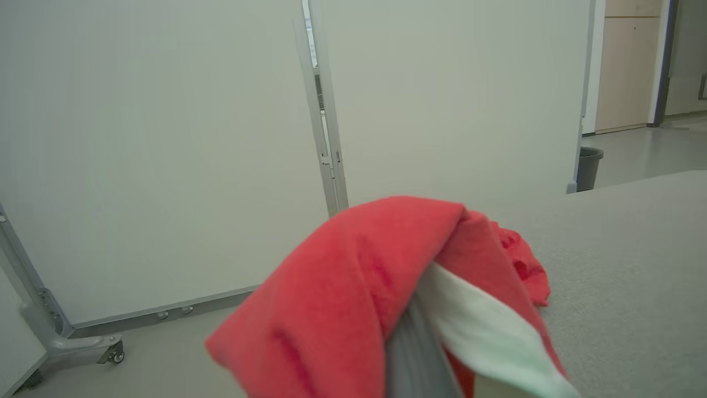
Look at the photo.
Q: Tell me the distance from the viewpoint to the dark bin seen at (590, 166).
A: I'd estimate 46.8 inches.
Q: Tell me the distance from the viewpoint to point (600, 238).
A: I'd estimate 17.1 inches.
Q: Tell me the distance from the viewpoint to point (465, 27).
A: I'd estimate 33.7 inches.
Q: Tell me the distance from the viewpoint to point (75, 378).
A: I'd estimate 30.0 inches.
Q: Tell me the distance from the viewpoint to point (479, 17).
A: I'd estimate 33.7 inches.
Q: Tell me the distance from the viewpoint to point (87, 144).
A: I'd estimate 29.2 inches.
